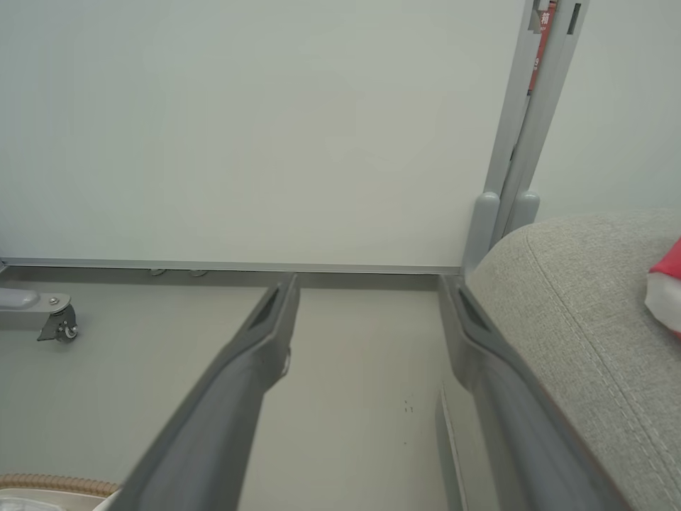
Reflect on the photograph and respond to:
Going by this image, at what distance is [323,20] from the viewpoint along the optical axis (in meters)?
0.479

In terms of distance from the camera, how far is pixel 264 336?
84 millimetres

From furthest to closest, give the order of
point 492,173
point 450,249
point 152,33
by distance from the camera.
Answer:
point 450,249
point 492,173
point 152,33

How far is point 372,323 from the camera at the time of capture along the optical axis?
2.249 feet

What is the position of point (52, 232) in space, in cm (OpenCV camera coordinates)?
(-57.2, -4.6, 69.9)

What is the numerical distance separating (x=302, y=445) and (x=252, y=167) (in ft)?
1.469

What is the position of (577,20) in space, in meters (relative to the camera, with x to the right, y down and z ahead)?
(0.318, -0.315, 0.454)

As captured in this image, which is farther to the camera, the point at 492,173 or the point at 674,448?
the point at 492,173

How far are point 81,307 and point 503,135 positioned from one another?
2.909 ft

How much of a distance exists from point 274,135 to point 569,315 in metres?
0.489

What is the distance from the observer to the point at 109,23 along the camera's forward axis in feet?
1.627

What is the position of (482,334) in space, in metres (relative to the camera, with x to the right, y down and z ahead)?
(0.033, 0.018, 0.079)

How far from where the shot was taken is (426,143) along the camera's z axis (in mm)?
557

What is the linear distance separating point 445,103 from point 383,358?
429 millimetres

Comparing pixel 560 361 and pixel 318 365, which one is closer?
pixel 560 361

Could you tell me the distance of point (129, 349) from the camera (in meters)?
0.646

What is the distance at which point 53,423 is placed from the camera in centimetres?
52.4

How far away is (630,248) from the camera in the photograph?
24.9 cm

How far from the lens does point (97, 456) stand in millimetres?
479

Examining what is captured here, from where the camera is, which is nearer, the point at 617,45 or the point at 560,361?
the point at 560,361

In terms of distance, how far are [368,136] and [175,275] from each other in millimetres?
560

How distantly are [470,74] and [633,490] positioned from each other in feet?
1.696

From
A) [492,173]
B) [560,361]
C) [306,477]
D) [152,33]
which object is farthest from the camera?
[492,173]
